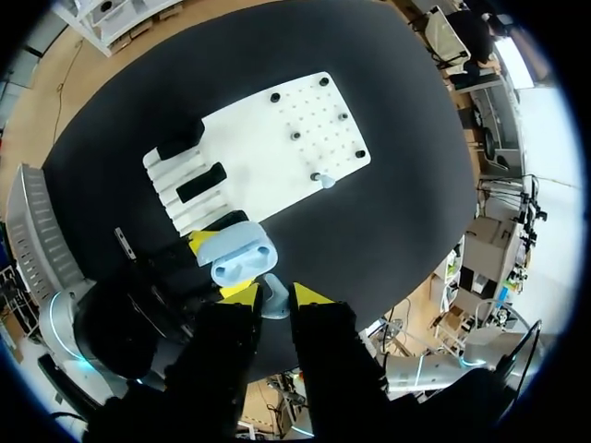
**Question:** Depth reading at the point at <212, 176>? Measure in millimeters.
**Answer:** 211 mm

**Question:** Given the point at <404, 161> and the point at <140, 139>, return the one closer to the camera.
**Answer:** The point at <140, 139>

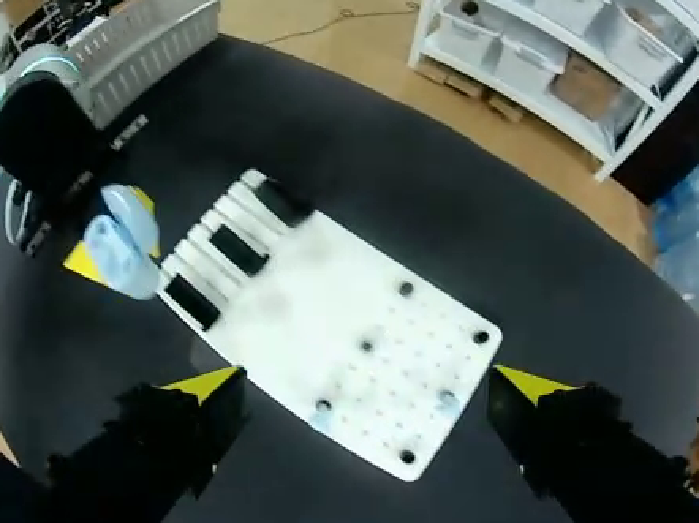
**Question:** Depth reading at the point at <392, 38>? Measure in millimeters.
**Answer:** 1604 mm

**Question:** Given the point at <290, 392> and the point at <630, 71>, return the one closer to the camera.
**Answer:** The point at <290, 392>

